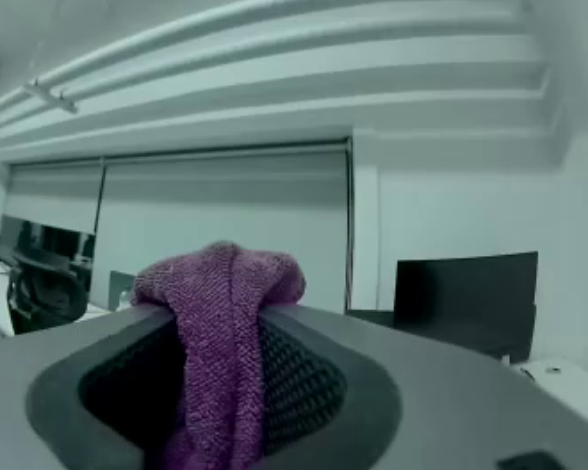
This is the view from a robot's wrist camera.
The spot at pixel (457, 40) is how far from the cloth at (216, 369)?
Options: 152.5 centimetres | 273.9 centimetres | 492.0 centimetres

152.5 centimetres

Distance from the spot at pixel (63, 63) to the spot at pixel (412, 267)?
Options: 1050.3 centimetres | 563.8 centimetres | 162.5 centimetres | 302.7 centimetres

302.7 centimetres

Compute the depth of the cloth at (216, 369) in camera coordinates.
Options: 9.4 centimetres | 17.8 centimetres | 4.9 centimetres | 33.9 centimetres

9.4 centimetres

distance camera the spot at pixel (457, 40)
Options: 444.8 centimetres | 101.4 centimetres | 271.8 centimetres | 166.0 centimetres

101.4 centimetres

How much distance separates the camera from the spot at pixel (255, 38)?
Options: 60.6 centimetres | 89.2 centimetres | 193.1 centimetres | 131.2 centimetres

89.2 centimetres

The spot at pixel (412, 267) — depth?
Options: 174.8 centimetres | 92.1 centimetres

92.1 centimetres

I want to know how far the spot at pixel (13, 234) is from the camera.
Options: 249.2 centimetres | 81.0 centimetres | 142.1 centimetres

142.1 centimetres

